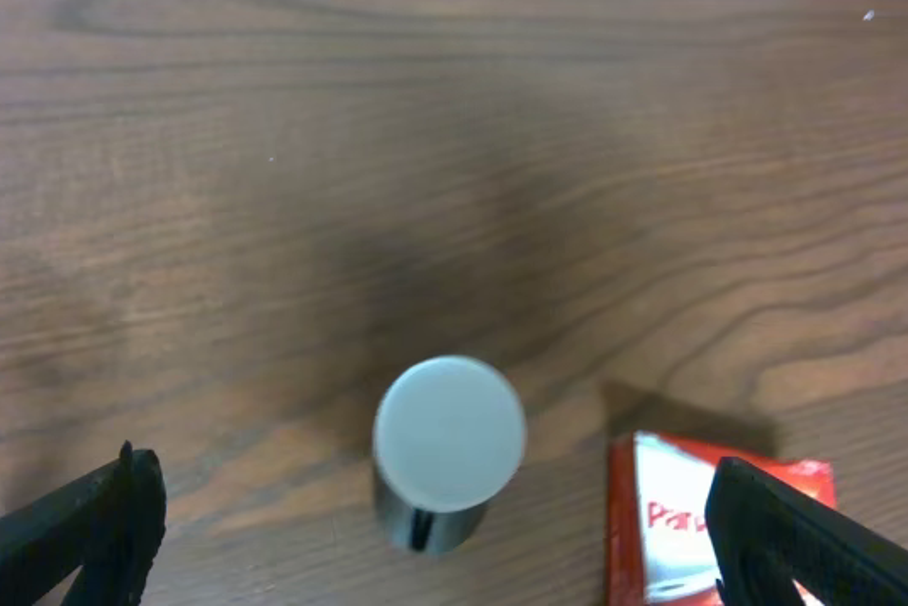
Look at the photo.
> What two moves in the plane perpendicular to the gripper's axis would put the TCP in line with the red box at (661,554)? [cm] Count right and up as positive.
(+7.3, -7.7)
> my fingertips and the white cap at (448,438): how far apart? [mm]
15
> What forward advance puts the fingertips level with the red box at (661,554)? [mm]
54
